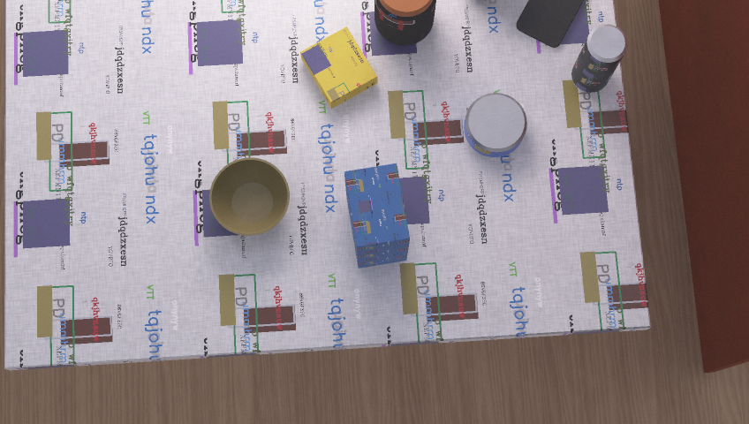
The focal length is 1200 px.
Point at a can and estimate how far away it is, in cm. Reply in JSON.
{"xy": [599, 57], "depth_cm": 156.4}
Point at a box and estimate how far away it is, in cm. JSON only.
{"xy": [338, 67], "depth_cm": 166.9}
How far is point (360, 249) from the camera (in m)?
1.505
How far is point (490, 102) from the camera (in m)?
1.652
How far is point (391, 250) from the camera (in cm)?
154.7
